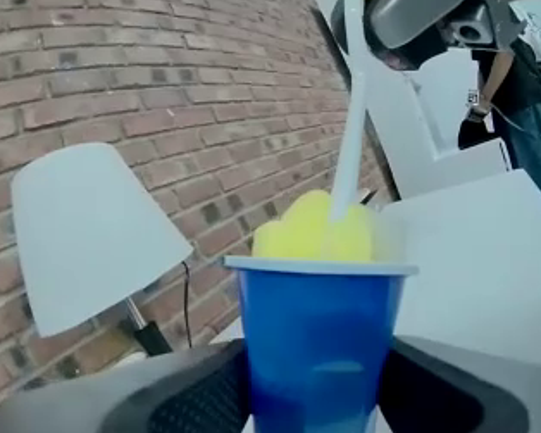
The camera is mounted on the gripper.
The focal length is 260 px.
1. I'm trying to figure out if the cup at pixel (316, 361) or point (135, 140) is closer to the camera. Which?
The cup at pixel (316, 361).
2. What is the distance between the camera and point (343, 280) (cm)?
About 6.7 cm.
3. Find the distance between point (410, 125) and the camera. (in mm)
About 1181 mm.
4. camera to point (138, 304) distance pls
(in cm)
About 44.3 cm.
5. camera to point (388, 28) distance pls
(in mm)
About 102 mm.
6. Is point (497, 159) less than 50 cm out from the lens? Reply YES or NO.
NO.
